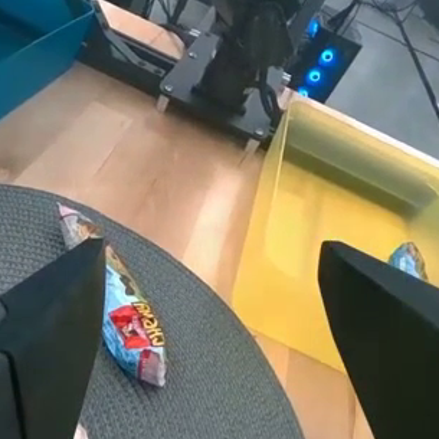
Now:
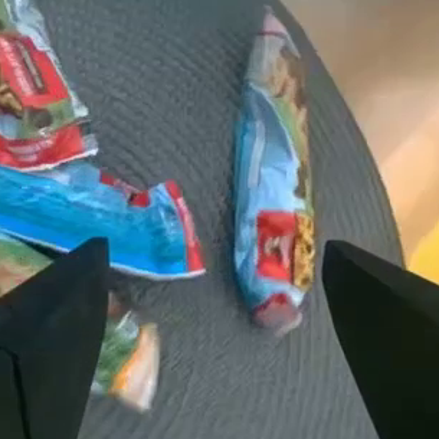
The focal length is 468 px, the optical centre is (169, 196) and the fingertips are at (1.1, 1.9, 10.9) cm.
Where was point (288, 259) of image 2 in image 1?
[143, 332]
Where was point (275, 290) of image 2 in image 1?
[141, 351]
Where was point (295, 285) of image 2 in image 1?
[154, 345]
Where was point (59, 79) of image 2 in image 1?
out of view
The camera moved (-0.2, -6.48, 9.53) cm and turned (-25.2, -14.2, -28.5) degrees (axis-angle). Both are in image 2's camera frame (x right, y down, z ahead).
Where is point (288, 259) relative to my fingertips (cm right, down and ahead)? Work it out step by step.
Match in image 1: (143, 332)
Lens distortion: small
Without the rotation = (143, 332) rotated by (25.2, 14.2, 28.5) degrees = (246, 130)
Shift in y = 130 − 259 = -129 px
Pixels from centre = 130 − 196 = -66 px
Depth = (focal length × move down − pixels from centre × move ahead) ÷ shift = (468 × (-6.48) − (-66) × 9.53) ÷ (-129) = (-3032.64 − (-628.98)) ÷ (-129) = -2403.66 ÷ (-129) = 18.6 cm
Right of the camera = (x − centre x) × depth ÷ focal length = (288 − 169) × 18.6 ÷ 468 = 4.7 cm
Down from the camera = (y − centre y) × depth ÷ focal length = (259 − 196) × 18.6 ÷ 468 = 2.5 cm
From the fingertips = (right, down, depth) − fingertips = (4.7, 2.5, 18.6) − (1.1, 1.9, 10.9) = (3.6, 0.6, 7.7) cm
Would the fingertips close on that exact spot? no
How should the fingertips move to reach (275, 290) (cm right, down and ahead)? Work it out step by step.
Match in image 1: (141, 351)
Lens distortion: small
Without the rotation = (141, 351) rotated by (25.2, 14.2, 28.5) degrees = (235, 145)
Shift in y = 145 − 290 = -145 px
Pixels from centre = 145 − 196 = -51 px
Depth = (focal length × move down − pixels from centre × move ahead) ÷ shift = (468 × (-6.48) − (-51) × 9.53) ÷ (-145) = (-3032.64 − (-486.03)) ÷ (-145) = -2546.61 ÷ (-145) = 17.6 cm
Right of the camera = (x − centre x) × depth ÷ focal length = (275 − 169) × 17.6 ÷ 468 = 4.0 cm
Down from the camera = (y − centre y) × depth ÷ focal length = (290 − 196) × 17.6 ÷ 468 = 3.5 cm
From the fingertips = (right, down, depth) − fingertips = (4.0, 3.5, 17.6) − (1.1, 1.9, 10.9) = (2.9, 1.6, 6.7) cm
Would the fingertips close on that exact spot? no
